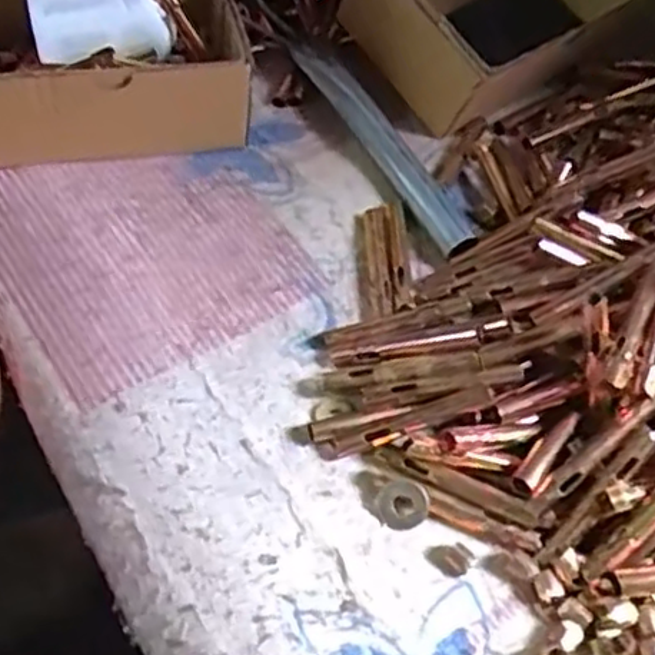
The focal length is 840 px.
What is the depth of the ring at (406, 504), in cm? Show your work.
Opposite edges: (375, 504), (430, 504)
Actual size: about 2.8 cm
Apparent size = 430 - 375 = 55 px
Distance from the camera = focal length * actual size / apparent size = 840 * 2.8 / 55 = 42.8 cm
